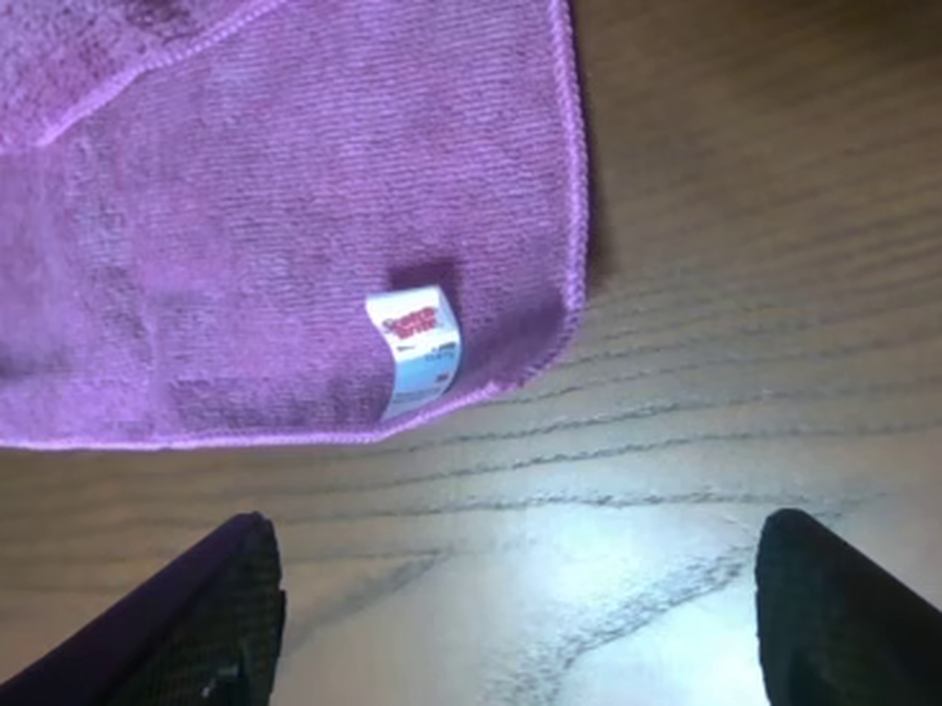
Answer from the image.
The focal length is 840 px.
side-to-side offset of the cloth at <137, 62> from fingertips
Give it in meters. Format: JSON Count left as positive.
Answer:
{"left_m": 0.107}
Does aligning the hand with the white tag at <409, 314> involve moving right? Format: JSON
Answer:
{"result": false}
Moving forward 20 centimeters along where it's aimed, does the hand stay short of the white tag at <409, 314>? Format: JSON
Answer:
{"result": false}
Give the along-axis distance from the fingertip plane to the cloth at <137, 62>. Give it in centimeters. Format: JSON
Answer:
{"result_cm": 16.8}
